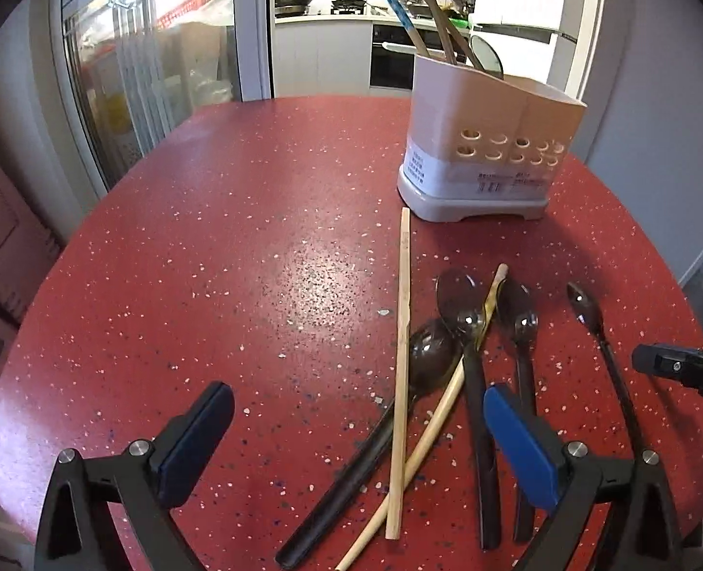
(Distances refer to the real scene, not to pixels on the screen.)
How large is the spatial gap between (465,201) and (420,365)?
0.484ft

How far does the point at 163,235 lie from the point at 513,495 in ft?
1.03

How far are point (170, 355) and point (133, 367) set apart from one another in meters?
0.03

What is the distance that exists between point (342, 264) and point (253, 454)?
0.432 ft

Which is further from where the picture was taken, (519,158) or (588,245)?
(588,245)

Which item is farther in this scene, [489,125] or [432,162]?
[432,162]

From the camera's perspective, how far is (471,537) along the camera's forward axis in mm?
94

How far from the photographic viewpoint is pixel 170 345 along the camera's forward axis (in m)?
0.16

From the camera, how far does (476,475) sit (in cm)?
11.5

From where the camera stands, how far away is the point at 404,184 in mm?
245

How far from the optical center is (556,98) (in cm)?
19.7

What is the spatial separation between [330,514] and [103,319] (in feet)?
0.67

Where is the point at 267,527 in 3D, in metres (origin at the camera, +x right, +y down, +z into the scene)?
(-0.039, 0.108, 0.099)

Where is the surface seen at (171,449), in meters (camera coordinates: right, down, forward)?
(-0.050, 0.044, 0.063)

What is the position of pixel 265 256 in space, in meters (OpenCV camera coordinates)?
(-0.062, -0.021, 0.208)

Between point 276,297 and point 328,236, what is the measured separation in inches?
2.56

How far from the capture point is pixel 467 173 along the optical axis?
21.1 cm

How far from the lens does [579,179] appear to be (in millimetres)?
336

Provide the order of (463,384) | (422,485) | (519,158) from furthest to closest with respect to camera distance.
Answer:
(519,158), (463,384), (422,485)

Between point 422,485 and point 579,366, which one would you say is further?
point 579,366

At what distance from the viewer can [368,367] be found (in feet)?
0.51

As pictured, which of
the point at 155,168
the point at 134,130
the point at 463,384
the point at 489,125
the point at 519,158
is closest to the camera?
the point at 463,384

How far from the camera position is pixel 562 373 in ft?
0.49
